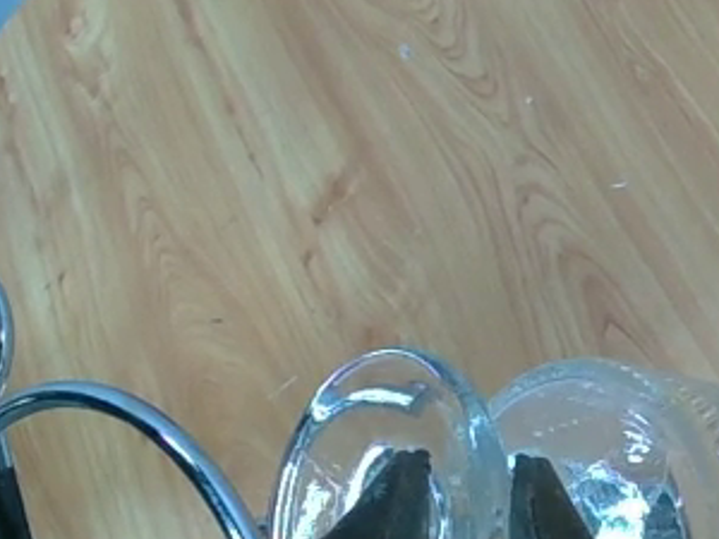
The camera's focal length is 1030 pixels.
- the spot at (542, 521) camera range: 11.1 centimeters
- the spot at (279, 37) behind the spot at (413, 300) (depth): 10.2 centimeters
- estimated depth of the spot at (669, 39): 41.4 centimeters
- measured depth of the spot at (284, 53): 57.0 centimeters
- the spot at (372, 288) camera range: 49.3 centimeters
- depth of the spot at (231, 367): 54.6 centimeters
